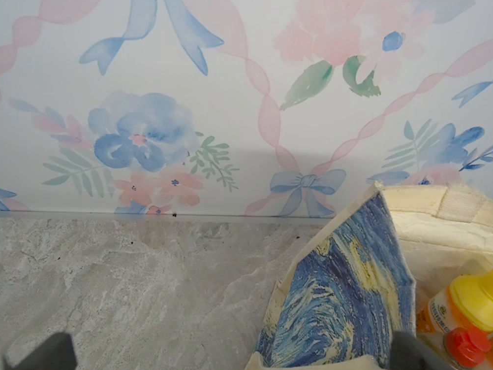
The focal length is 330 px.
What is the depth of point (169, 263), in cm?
50.9
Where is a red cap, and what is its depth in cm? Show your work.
Location: (467, 341)
Edges: (454, 358), (481, 330)
Span in the image = √((481 - 454)² + (358 - 330)²) = 39 px
True span ≈ 3.5 cm
Depth = focal length × true span / span in the image = 330 × 3.5 / 39 = 29.6 cm
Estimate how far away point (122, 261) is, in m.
0.49
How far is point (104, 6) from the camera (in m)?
0.37
